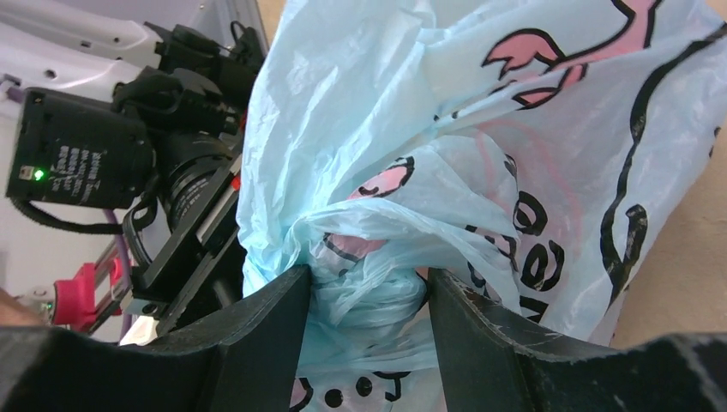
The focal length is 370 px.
How far away from the viewer does the point at (253, 61) sit?
(a) 1.852m (b) 0.280m (c) 0.986m (d) 0.525m
d
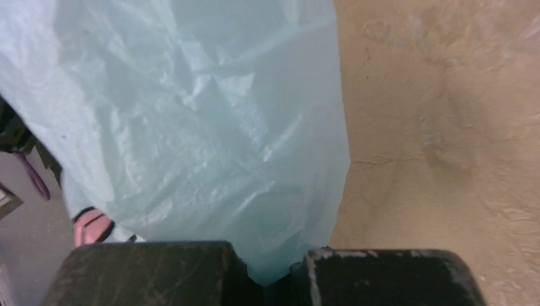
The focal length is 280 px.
How far away from the viewer does the point at (365, 169) sit?
(a) 0.115m (b) 0.211m (c) 0.063m
b
